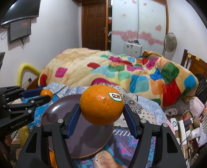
Prompt: Of the mandarin @ (46,93) and point (108,26), which has the smaller depth? Answer in JSON.
Response: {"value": "mandarin @ (46,93)"}

Prompt: I'm trying to figure out if the large orange @ (101,104) or the plate @ (55,110) is closer to the camera. Which? Answer in JSON.
Response: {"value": "large orange"}

Prompt: Would you say point (76,108) or point (84,45) is farther from the camera? Answer in JSON.
Response: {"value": "point (84,45)"}

Prompt: Between point (48,113) and point (35,68), what's closest to the camera? Answer in JSON.
Response: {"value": "point (48,113)"}

Prompt: Give the depth of point (64,28) relative to the camera. Report lengths in inches. Round it. Answer in JSON.
Response: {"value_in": 56}

Prompt: Give me the depth of point (143,100). Report lengths in inches. Round it. Answer in JSON.
Response: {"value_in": 14}

